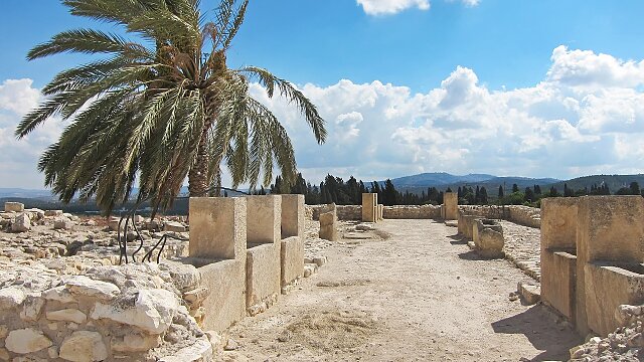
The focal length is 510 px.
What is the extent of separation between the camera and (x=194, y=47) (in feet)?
34.1

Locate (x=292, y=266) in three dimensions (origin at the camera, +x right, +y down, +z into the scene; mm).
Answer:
(-523, 1515, 9047)

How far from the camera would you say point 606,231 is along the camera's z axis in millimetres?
5605

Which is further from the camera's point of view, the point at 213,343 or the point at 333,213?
the point at 333,213

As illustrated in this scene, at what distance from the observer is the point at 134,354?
3.81m

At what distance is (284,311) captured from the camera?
292 inches

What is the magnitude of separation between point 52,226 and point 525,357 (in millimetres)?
13906

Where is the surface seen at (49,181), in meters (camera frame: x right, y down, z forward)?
(-5.29, 0.01, 9.98)

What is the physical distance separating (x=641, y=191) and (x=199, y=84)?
30.6 metres

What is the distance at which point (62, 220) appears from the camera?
596 inches

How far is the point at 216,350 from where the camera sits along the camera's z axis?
4.81m

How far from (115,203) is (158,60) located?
10.1 feet

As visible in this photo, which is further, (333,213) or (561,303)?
(333,213)

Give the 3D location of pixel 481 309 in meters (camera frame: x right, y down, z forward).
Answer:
(2.33, 1.88, 7.52)

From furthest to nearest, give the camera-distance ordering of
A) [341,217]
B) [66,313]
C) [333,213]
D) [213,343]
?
[341,217] > [333,213] > [213,343] > [66,313]

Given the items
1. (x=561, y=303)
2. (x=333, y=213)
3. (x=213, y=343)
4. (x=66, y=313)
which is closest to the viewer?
(x=66, y=313)

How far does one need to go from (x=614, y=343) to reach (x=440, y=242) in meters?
12.0

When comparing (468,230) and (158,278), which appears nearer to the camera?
(158,278)

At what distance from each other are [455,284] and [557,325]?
10.4 ft

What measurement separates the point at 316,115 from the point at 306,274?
3729 millimetres

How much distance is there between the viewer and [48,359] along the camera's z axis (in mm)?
3863

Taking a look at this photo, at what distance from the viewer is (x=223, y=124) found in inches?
377

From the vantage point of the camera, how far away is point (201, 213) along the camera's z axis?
6.42 meters
